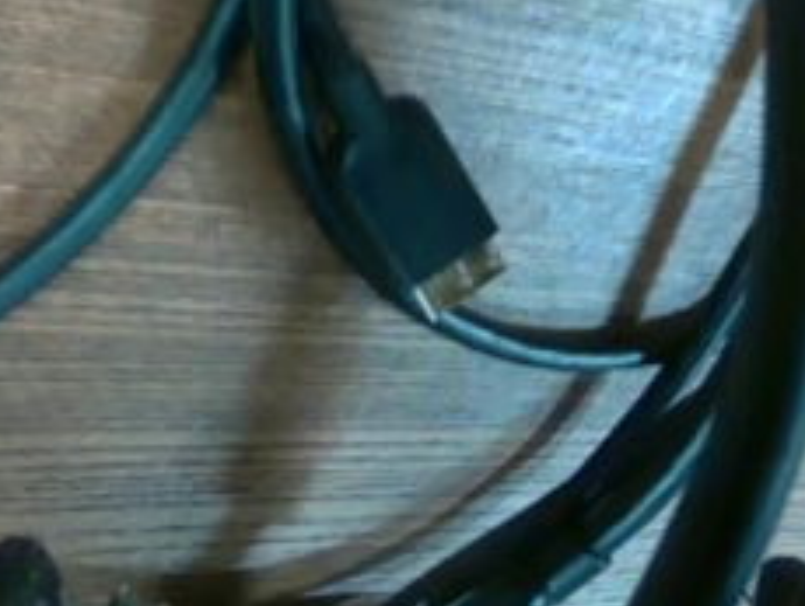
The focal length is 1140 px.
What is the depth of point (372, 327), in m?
0.170
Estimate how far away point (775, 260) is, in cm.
7.6
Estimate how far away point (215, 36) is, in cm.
14.4
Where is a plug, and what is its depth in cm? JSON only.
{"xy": [404, 180], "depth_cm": 15.0}
